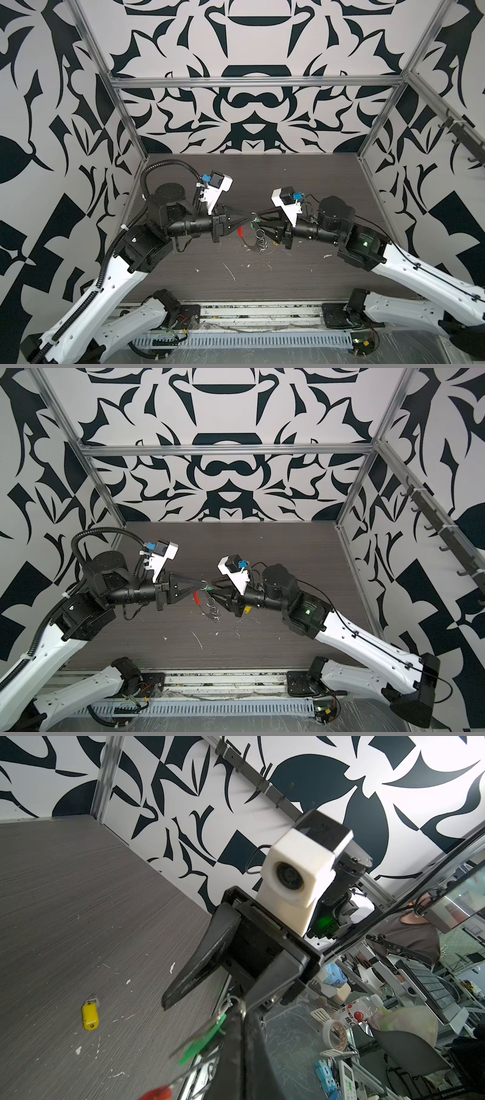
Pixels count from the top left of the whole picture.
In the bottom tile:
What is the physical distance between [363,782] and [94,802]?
2.985 ft

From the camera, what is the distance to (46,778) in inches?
22.19

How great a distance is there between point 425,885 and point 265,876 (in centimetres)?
71.4

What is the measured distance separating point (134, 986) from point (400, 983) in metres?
0.805

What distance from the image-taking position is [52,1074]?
1.045 ft

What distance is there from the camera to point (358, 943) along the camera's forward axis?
0.731 meters

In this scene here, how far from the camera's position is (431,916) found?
0.541 meters

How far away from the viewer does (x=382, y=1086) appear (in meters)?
0.718

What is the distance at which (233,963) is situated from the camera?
0.633ft

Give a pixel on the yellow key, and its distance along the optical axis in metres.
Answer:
(90,1015), 0.382 metres

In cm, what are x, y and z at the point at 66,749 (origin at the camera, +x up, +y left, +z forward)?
(44.8, 50.4, 56.1)

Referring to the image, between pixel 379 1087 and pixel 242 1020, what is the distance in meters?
0.914

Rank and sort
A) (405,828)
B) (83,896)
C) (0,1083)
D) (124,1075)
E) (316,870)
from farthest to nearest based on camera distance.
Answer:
1. (405,828)
2. (83,896)
3. (124,1075)
4. (0,1083)
5. (316,870)

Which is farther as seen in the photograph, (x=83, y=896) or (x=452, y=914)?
(x=452, y=914)

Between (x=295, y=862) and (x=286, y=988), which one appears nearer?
(x=295, y=862)

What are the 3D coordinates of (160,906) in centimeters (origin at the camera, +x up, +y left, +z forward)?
(3.8, 26.7, 66.5)

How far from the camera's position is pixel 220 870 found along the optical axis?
0.773 metres

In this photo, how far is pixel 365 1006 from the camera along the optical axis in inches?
29.10
